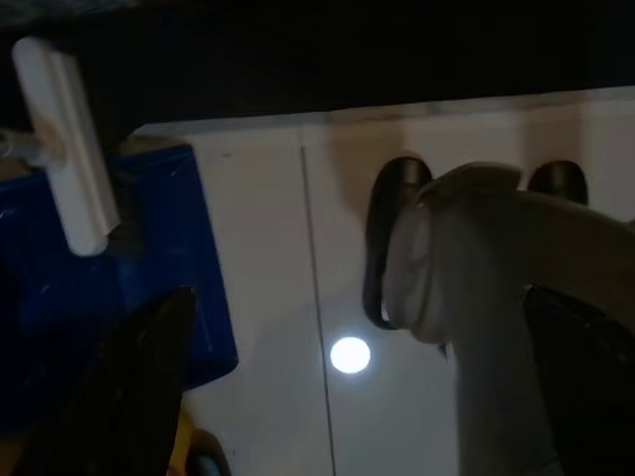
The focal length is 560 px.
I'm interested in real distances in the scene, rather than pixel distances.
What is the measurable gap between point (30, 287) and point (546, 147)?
61.2 centimetres

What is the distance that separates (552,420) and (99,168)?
46.9 centimetres

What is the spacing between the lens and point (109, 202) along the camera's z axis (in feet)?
1.66

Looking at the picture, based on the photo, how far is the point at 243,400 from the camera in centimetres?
68.6

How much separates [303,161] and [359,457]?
38.2 cm

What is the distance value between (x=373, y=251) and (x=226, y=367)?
223 millimetres

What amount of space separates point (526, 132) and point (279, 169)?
0.937 ft

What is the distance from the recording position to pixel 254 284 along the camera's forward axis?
0.67 meters

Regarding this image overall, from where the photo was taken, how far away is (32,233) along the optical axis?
626mm

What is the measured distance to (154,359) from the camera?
0.09 metres

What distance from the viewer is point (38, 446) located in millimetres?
70

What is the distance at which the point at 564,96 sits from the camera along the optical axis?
0.62 metres

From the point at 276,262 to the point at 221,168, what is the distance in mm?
127

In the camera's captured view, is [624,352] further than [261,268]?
No

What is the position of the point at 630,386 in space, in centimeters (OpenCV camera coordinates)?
(4.5, 2.1, 7.7)

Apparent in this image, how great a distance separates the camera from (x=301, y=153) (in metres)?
0.64

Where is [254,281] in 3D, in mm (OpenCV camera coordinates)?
(-74, 53, 666)

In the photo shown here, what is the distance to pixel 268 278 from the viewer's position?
66.6 centimetres

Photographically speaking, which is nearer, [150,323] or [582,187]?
[150,323]

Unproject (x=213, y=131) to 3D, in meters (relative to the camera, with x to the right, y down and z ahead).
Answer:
(-0.118, -0.121, 0.640)

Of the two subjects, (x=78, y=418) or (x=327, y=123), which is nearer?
(x=78, y=418)
